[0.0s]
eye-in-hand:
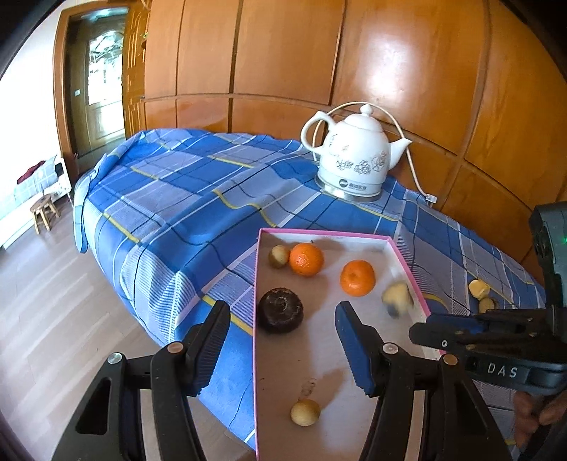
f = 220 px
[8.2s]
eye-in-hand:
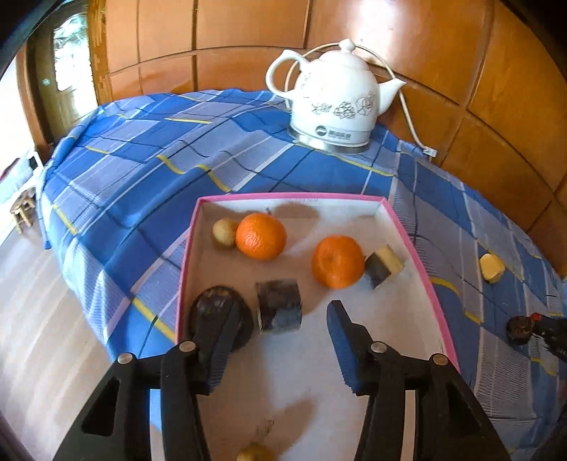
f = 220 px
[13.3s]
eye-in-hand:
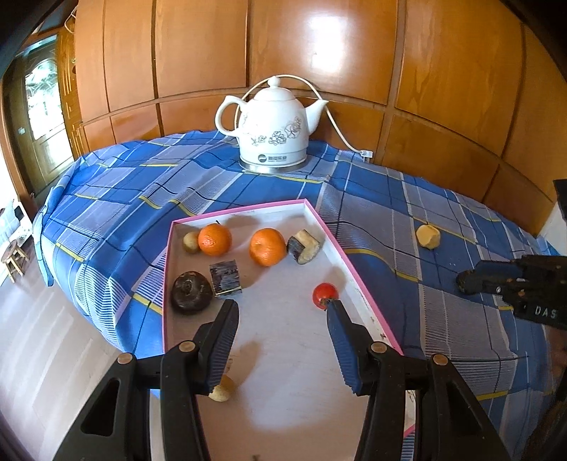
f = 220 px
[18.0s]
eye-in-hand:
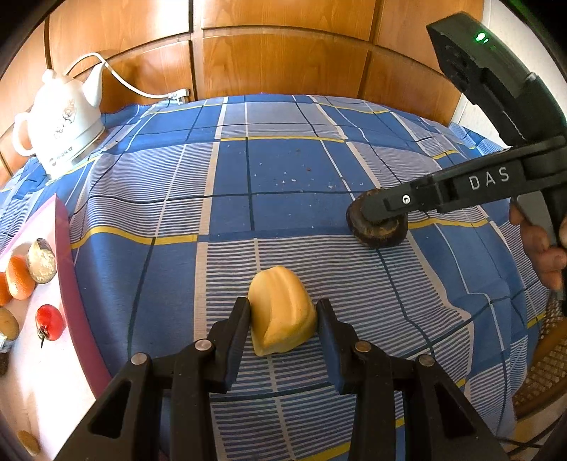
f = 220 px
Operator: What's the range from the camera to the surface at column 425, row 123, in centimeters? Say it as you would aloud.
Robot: Forty-one centimetres
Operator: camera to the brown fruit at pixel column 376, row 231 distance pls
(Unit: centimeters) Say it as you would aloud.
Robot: Fourteen centimetres
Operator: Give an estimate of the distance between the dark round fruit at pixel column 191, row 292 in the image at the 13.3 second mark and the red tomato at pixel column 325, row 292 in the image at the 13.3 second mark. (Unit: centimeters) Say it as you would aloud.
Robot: Thirteen centimetres
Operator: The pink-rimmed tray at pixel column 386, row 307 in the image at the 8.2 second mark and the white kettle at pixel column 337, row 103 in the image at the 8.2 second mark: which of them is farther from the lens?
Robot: The white kettle
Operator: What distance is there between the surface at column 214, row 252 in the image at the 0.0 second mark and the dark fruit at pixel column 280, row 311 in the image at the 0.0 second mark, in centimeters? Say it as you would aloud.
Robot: Eleven centimetres
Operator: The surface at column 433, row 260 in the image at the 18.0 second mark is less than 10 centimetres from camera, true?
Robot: No
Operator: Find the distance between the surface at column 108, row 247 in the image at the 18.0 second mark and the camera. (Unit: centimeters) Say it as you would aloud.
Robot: Twelve centimetres
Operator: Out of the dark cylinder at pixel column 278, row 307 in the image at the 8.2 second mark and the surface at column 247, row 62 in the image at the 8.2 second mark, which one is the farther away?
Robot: The surface at column 247, row 62 in the image at the 8.2 second mark
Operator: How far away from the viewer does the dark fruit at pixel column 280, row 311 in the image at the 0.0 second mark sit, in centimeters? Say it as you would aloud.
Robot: Nineteen centimetres
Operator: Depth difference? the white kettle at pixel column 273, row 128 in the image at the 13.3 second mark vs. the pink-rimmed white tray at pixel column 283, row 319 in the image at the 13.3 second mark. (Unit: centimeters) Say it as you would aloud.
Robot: Sixteen centimetres
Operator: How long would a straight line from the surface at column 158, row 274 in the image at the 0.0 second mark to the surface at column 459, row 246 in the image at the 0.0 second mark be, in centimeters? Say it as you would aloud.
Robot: Fifty-six centimetres
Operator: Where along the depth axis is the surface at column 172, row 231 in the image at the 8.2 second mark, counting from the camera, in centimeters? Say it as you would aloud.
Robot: Nineteen centimetres
